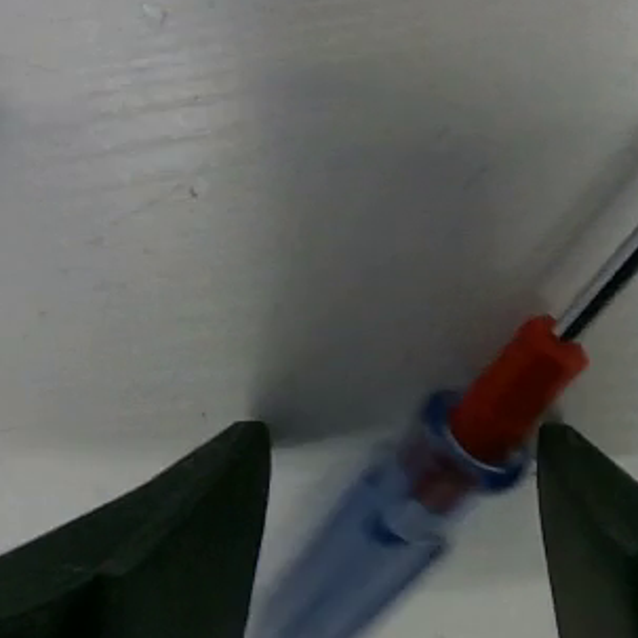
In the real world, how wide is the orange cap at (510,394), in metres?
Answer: approx. 0.011 metres
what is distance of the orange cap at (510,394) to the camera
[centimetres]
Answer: approx. 13.2 centimetres
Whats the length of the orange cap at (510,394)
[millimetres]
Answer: approx. 24 millimetres
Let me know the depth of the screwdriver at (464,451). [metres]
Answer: approx. 0.136 metres
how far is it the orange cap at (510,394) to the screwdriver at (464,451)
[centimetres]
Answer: approx. 1.3 centimetres
